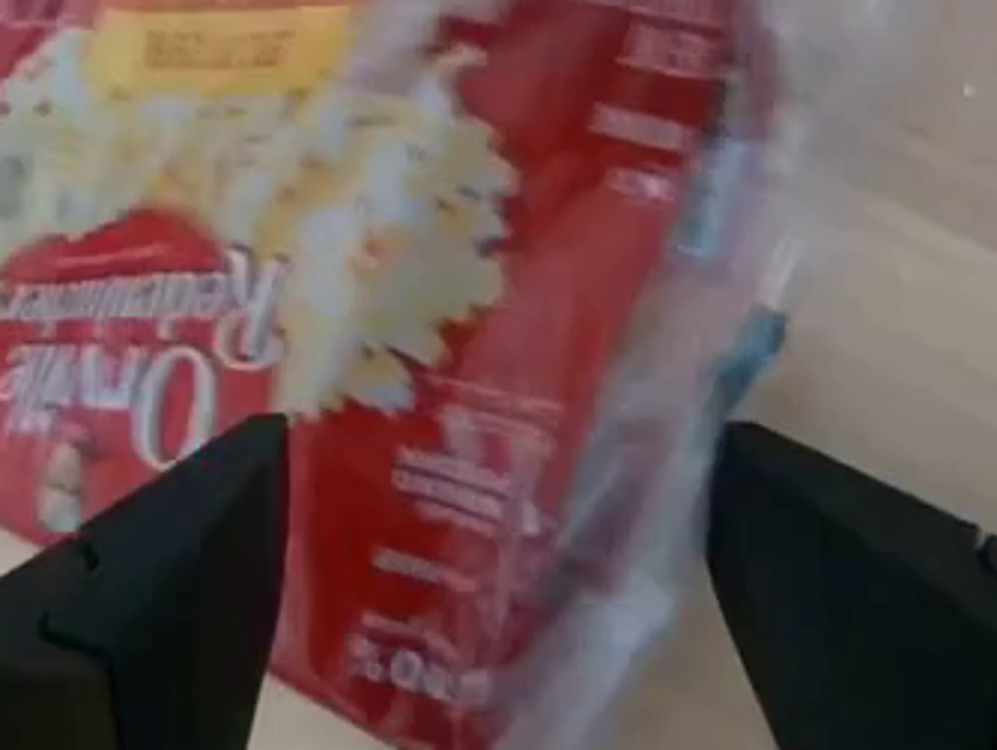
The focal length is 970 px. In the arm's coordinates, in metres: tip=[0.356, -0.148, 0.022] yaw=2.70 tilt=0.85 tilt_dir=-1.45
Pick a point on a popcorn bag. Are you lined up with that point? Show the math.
Popcorn bag: at (332, 312)
Where the gripper would land if it went straight down: (489, 449)
Error right in the picture ≈ -0.020 m
Error up in the picture ≈ 0.019 m
Picture right, in the arm's axes = (cos(yaw), sin(yaw)) = (cos(2.70), sin(2.70)) = (-0.904, 0.427)
Picture up, in the arm's axes = (-sin(yaw), cos(yaw)) = (-0.427, -0.904)
Move = error right × picture right + error up × picture up = -0.020 × (-0.904, 0.427) + 0.019 × (-0.427, -0.904) = (0.010, -0.026) m
Goal = tip + move = (0.356, -0.148) + (0.010, -0.026) = (0.366, -0.174) m
Distance to move = √(0.010² + (-0.026)²) = 0.028 m
Lined up (within 0.02 m)? 0.028 ≥ 0.02, so no
